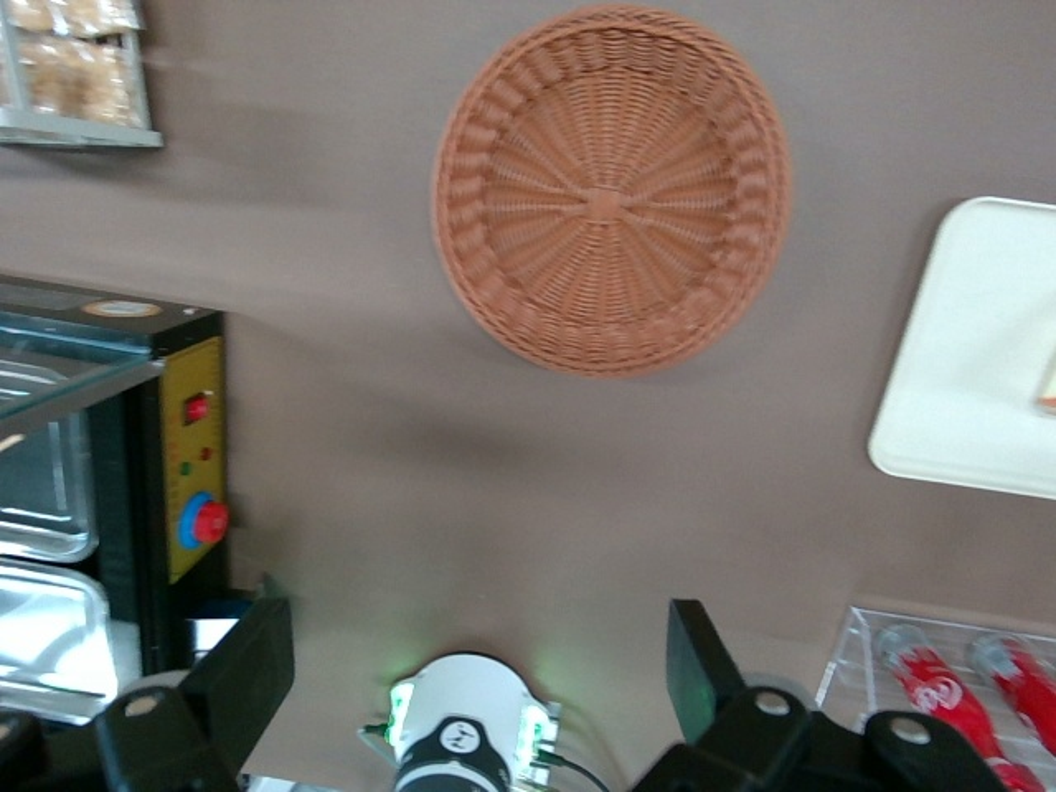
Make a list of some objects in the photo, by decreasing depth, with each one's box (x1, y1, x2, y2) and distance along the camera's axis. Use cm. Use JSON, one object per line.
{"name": "clear plastic bin", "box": [0, 559, 119, 723], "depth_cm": 66.1}
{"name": "red soda bottle", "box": [969, 634, 1056, 754], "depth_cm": 65.8}
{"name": "red soda bottle", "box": [876, 624, 1044, 792], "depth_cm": 61.2}
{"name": "white plastic tray", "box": [870, 198, 1056, 498], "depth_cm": 61.1}
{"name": "clear plastic bin", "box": [0, 360, 97, 563], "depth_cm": 60.1}
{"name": "black toaster oven", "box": [0, 276, 228, 724], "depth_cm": 57.1}
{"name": "round wicker basket", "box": [432, 5, 790, 376], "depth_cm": 56.4}
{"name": "packaged bread", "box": [79, 45, 142, 127], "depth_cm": 53.9}
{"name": "packaged bread", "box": [20, 35, 76, 116], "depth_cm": 53.5}

